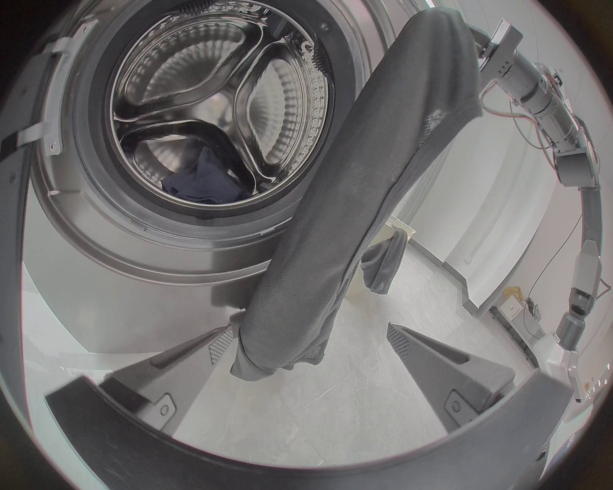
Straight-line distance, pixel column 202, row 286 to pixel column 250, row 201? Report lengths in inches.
Roughly 5.8 in
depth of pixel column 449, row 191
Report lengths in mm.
Roughly 1605 mm
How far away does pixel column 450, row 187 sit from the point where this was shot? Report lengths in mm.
Roughly 1585 mm
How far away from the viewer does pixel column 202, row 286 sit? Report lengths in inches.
Roughly 8.3 in
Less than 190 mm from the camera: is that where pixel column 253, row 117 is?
Nope
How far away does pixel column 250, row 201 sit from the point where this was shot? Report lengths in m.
Roughly 0.252 m
